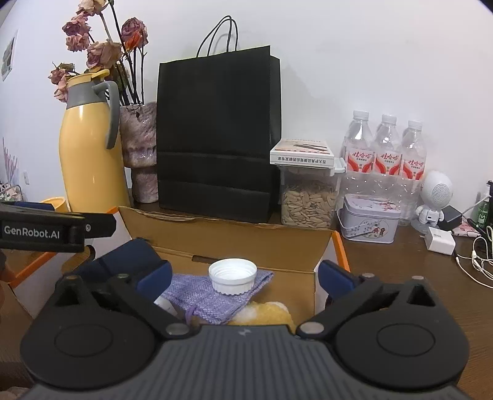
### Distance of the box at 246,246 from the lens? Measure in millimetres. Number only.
300

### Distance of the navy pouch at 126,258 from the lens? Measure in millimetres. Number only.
243

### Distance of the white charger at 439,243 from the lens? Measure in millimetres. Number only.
307

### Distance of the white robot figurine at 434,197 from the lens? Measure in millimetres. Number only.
358

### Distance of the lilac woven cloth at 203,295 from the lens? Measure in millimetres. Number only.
175

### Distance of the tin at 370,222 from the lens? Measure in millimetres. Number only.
355

